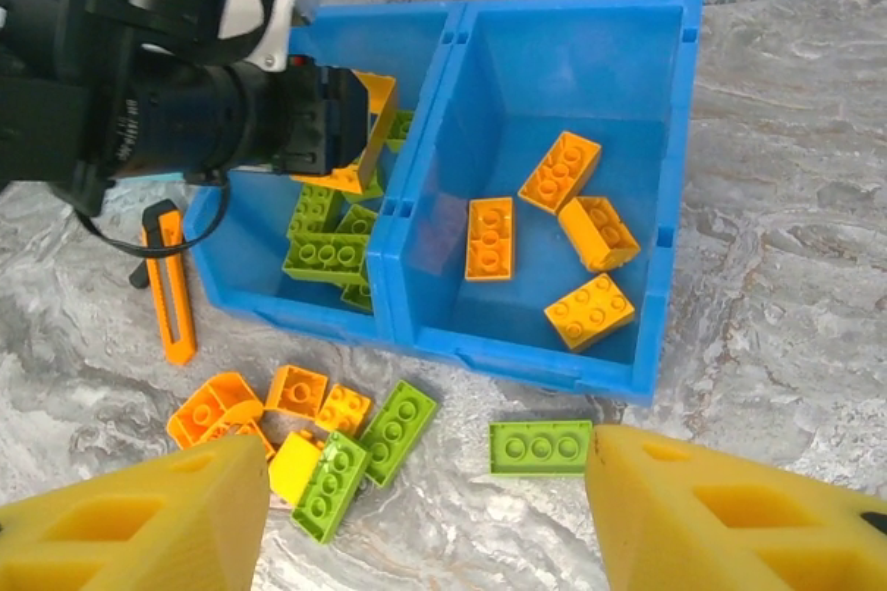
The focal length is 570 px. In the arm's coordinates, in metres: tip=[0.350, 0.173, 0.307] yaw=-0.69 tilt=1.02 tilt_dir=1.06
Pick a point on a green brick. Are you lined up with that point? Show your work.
Green brick: pixel (524, 448)
Spot straight below the gripper: (573, 547)
Offset right in the picture ~ -0.020 m
Offset up in the picture ~ 0.055 m
Picture right, in the arm's axes = (cos(yaw), sin(yaw)) = (cos(-0.69), sin(-0.69)) = (0.771, -0.637)
Picture up, in the arm's axes = (-sin(yaw), cos(yaw)) = (0.637, 0.771)
Move = offset right * picture right + offset up * picture up = -0.020 * (0.771, -0.637) + 0.055 * (0.637, 0.771) = (0.020, 0.055) m
Goal = tip + move = (0.350, 0.173) + (0.020, 0.055) = (0.370, 0.228) m
Distance to move = sqrt(0.020**2 + 0.055**2) = 0.059 m
Lined up (within 0.02 m)? 0.059 >= 0.02, so no
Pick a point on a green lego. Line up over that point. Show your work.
Green lego: pixel (403, 418)
Spot straight below the gripper: (573, 547)
Offset right in the picture ~ -0.098 m
Offset up in the picture ~ 0.080 m
Picture right, in the arm's axes = (cos(yaw), sin(yaw)) = (cos(-0.69), sin(-0.69)) = (0.771, -0.637)
Picture up, in the arm's axes = (-sin(yaw), cos(yaw)) = (0.637, 0.771)
Move = offset right * picture right + offset up * picture up = -0.098 * (0.771, -0.637) + 0.080 * (0.637, 0.771) = (-0.025, 0.124) m
Goal = tip + move = (0.350, 0.173) + (-0.025, 0.124) = (0.325, 0.297) m
Distance to move = sqrt((-0.025)**2 + 0.124**2) = 0.126 m
Lined up already (within 0.02 m)? 0.126 >= 0.02, so no
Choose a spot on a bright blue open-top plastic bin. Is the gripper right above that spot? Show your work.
Bright blue open-top plastic bin: pixel (500, 76)
Spot straight below the gripper: (573, 547)
Offset right in the picture ~ -0.001 m
Offset up in the picture ~ 0.319 m
Picture right, in the arm's axes = (cos(yaw), sin(yaw)) = (cos(-0.69), sin(-0.69)) = (0.771, -0.637)
Picture up, in the arm's axes = (-sin(yaw), cos(yaw)) = (0.637, 0.771)
Move = offset right * picture right + offset up * picture up = -0.001 * (0.771, -0.637) + 0.319 * (0.637, 0.771) = (0.202, 0.247) m
Goal = tip + move = (0.350, 0.173) + (0.202, 0.247) = (0.552, 0.420) m
Distance to move = sqrt(0.202**2 + 0.247**2) = 0.319 m
Lined up (within 0.02 m)? 0.319 >= 0.02, so no
